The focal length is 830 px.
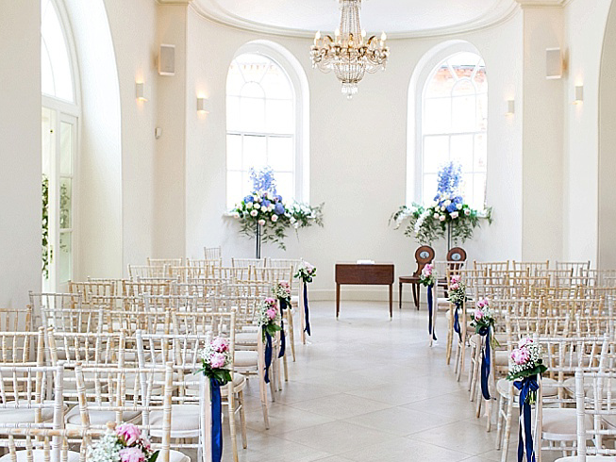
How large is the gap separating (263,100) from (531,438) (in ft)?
33.2

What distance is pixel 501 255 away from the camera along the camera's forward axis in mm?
11995

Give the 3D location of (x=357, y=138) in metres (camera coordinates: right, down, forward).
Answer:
(0.82, -1.52, 13.48)

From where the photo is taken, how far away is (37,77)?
6834mm

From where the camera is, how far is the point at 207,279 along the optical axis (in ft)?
24.0

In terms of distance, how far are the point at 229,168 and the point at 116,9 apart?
4.57 meters

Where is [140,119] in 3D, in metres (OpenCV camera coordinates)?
(-2.02, -1.35, 10.11)

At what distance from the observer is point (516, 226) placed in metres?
11.2

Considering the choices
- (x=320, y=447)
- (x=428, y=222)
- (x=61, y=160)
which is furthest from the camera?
(x=428, y=222)

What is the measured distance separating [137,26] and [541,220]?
5.68 meters

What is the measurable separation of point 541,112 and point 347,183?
12.4 ft

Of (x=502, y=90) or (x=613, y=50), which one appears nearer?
(x=613, y=50)

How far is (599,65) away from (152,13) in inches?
218

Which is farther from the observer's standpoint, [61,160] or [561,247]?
[561,247]

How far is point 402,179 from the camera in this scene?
13.4 m

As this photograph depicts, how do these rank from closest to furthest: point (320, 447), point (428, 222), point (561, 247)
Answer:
1. point (320, 447)
2. point (561, 247)
3. point (428, 222)

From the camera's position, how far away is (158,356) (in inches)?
197

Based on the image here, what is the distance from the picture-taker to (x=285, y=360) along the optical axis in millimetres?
7419

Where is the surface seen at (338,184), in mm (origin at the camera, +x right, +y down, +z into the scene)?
(496, -764, 13505)

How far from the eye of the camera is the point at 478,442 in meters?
5.55

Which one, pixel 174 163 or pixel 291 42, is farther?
pixel 291 42

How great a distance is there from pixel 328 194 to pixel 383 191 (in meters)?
0.90

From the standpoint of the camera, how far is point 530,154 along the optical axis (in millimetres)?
10771
